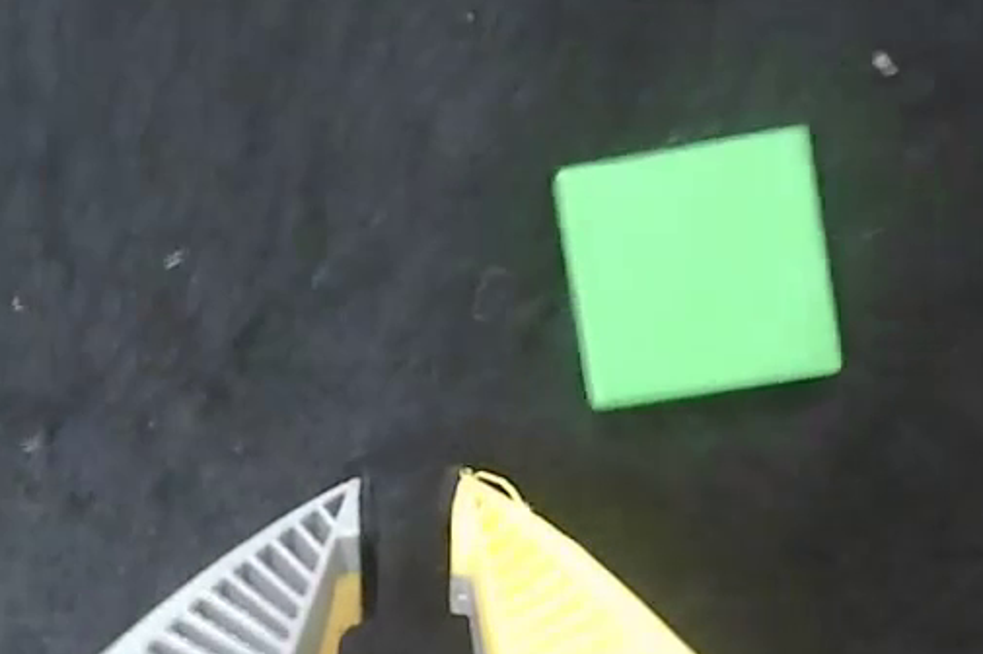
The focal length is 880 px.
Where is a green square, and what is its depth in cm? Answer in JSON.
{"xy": [697, 267], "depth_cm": 12.5}
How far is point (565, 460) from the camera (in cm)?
13.6
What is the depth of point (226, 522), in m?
0.14
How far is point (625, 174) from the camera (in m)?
0.13
